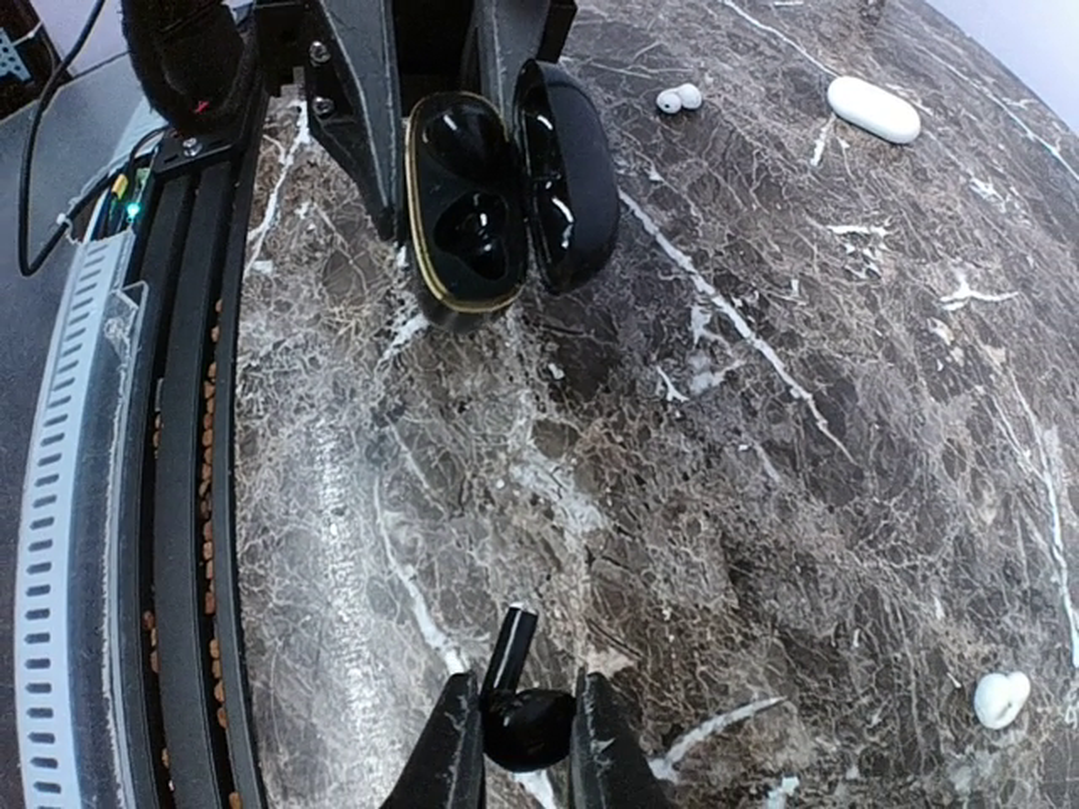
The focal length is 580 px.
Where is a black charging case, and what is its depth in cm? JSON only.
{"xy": [496, 189], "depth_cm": 11.2}
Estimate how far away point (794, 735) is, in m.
0.159
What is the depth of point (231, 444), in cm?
22.0
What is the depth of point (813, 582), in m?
0.184
